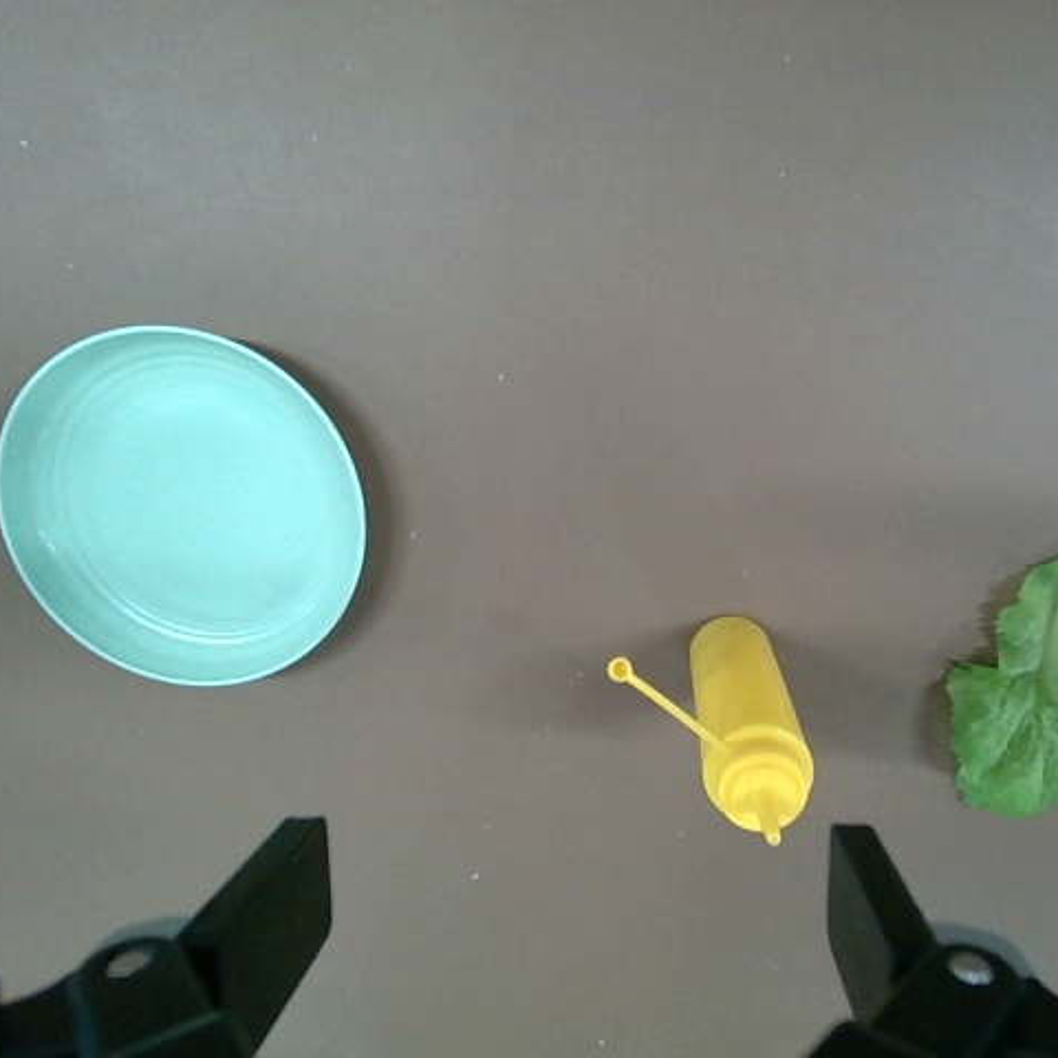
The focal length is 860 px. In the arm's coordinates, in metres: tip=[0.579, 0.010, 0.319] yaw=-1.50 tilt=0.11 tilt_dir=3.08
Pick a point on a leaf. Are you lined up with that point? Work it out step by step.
Leaf: at (1041, 721)
Where the gripper would land: (625, 509)
Gap right in the picture ≈ 0.243 m
Gap up in the picture ≈ -0.130 m
Picture right, in the arm's axes = (cos(yaw), sin(yaw)) = (cos(-1.50), sin(-1.50)) = (0.071, -0.997)
Picture up, in the arm's axes = (-sin(yaw), cos(yaw)) = (0.997, 0.071)
Move = gap right × picture right + gap up × picture up = 0.243 × (0.071, -0.997) + (-0.130) × (0.997, 0.071) = (-0.112, -0.252) m
Target = tip + move = (0.579, 0.010) + (-0.112, -0.252) = (0.467, -0.242) m
Length of the move = √((-0.112)² + (-0.252)²) = 0.276 m
Lined up (within 0.02 m)? 0.276 ≥ 0.02, so no
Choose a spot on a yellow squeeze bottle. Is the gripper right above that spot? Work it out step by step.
Yellow squeeze bottle: at (757, 761)
Where the gripper would land: (625, 509)
Gap right in the picture ≈ 0.056 m
Gap up in the picture ≈ -0.077 m
Picture right, in the arm's axes = (cos(yaw), sin(yaw)) = (cos(-1.50), sin(-1.50)) = (0.071, -0.997)
Picture up, in the arm's axes = (-sin(yaw), cos(yaw)) = (0.997, 0.071)
Move = gap right × picture right + gap up × picture up = 0.056 × (0.071, -0.997) + (-0.077) × (0.997, 0.071) = (-0.073, -0.061) m
Target = tip + move = (0.579, 0.010) + (-0.073, -0.061) = (0.506, -0.051) m
Length of the move = √((-0.073)² + (-0.061)²) = 0.095 m
Lined up (within 0.02 m)? 0.095 ≥ 0.02, so no
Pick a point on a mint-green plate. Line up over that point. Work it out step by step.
Mint-green plate: at (179, 497)
Where the gripper would land: (625, 509)
Gap right in the picture ≈ -0.250 m
Gap up in the picture ≈ 0.011 m
Picture right, in the arm's axes = (cos(yaw), sin(yaw)) = (cos(-1.50), sin(-1.50)) = (0.071, -0.997)
Picture up, in the arm's axes = (-sin(yaw), cos(yaw)) = (0.997, 0.071)
Move = gap right × picture right + gap up × picture up = -0.250 × (0.071, -0.997) + 0.011 × (0.997, 0.071) = (-0.007, 0.250) m
Target = tip + move = (0.579, 0.010) + (-0.007, 0.250) = (0.572, 0.260) m
Length of the move = √((-0.007)² + 0.250²) = 0.250 m
Lined up before the move (within 0.02 m)? 0.250 ≥ 0.02, so no
